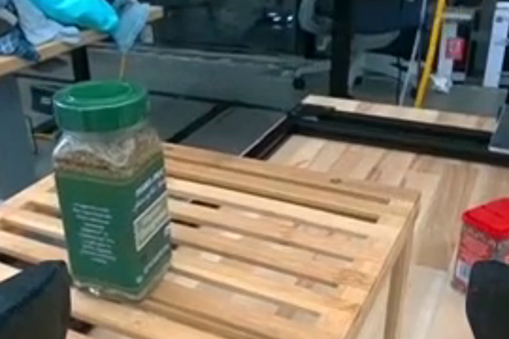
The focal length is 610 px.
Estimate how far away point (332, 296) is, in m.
0.319
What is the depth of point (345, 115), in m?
0.954
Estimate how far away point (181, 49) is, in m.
3.721
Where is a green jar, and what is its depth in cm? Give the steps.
Location: (110, 164)
Edges: (100, 82), (122, 299)
Apparent size = √((122 − 100)² + (299 − 82)²) = 218 px
Real size ≈ 11.0 cm
Depth = focal length × real size ÷ apparent size = 610 × 11.0 ÷ 218 = 30.8 cm
